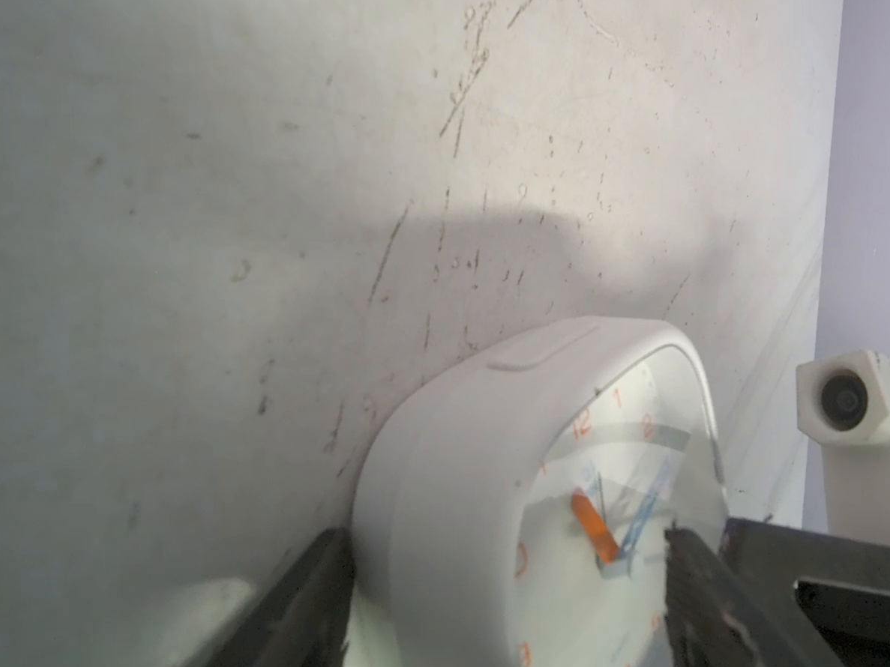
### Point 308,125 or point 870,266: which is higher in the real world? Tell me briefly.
The one that's higher is point 870,266.

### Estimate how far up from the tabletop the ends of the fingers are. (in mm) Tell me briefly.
To bring its tips level with the tabletop, the hand must descend 28 millimetres.

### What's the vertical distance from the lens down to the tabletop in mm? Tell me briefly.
The lens's height over the tabletop is 86 millimetres.

